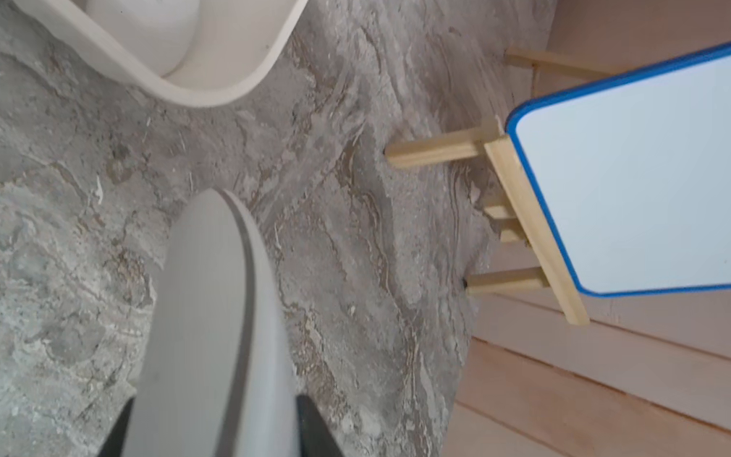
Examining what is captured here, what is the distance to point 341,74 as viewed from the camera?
13.45 inches

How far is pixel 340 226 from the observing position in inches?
14.44

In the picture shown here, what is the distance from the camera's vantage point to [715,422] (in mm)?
524

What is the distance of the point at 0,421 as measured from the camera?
7.66 inches

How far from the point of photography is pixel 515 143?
36.3cm

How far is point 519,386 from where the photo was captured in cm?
59.1

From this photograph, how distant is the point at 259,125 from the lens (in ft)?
0.95

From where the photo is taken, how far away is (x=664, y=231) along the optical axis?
41.8 cm

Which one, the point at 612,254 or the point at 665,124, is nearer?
the point at 665,124

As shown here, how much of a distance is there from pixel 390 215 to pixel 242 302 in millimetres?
335

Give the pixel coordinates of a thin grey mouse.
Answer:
(202, 303)

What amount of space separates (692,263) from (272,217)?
31.4 centimetres

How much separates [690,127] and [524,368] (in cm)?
31.3

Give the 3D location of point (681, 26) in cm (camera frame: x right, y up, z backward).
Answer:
(32.5, 21.0, -61.5)

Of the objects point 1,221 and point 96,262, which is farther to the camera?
point 96,262

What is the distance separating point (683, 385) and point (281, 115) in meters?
0.43

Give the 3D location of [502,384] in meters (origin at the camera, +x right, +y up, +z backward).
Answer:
(0.128, -0.144, -0.597)

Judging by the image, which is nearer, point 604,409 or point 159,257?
point 159,257
